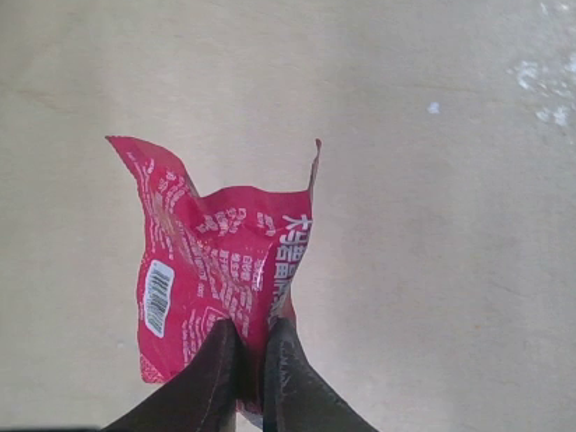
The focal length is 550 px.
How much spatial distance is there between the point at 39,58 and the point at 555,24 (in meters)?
0.273

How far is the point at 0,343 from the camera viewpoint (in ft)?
1.043

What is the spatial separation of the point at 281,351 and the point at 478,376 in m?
0.189

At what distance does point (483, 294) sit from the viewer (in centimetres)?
26.7

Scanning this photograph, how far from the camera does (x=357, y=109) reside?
0.279 m

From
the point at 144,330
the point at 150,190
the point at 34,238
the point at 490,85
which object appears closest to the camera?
the point at 150,190

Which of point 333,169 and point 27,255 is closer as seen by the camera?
point 333,169

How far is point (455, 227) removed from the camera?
0.885ft

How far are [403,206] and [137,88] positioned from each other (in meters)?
0.157

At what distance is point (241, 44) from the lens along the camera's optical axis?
11.39 inches

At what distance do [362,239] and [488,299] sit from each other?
6.9 centimetres

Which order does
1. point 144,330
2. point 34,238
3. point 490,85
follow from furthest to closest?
point 34,238 → point 490,85 → point 144,330

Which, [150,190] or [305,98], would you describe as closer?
[150,190]

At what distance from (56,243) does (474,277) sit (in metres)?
0.230

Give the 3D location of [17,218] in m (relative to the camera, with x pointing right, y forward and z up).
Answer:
(-0.158, 0.315, -0.002)

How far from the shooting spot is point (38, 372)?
314mm

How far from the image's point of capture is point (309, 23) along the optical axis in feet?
0.928

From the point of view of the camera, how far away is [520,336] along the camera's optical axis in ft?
0.867

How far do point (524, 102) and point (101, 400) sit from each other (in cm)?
27.6

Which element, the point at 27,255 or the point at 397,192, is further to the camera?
the point at 27,255

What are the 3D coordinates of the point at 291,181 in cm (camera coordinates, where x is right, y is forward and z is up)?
(0.2, 28.5, 1.8)

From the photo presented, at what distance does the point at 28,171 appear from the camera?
313 mm

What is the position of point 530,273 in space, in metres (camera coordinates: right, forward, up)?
(0.118, 0.263, -0.028)
